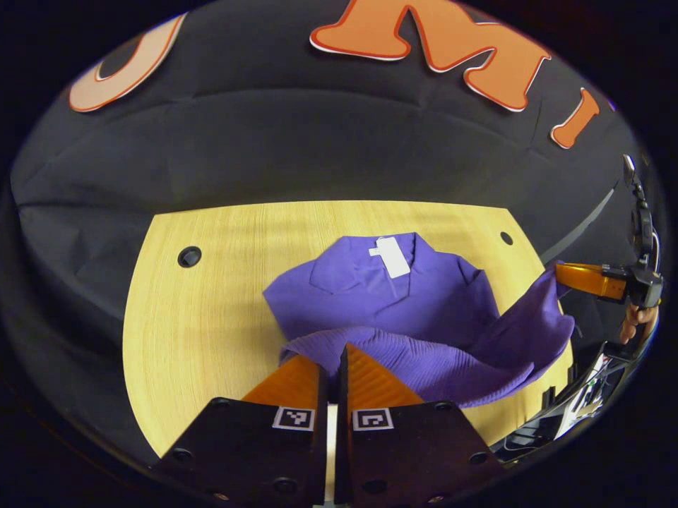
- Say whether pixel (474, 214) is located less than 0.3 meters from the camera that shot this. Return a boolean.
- False
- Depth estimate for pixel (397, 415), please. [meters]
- Approx. 0.064 meters
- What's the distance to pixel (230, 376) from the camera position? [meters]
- Approx. 0.289 meters
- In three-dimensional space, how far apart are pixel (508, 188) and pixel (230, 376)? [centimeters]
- Approx. 92.4 centimeters
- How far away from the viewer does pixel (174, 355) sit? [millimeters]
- Approx. 281 millimeters
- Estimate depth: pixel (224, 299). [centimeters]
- Approx. 37.1 centimeters
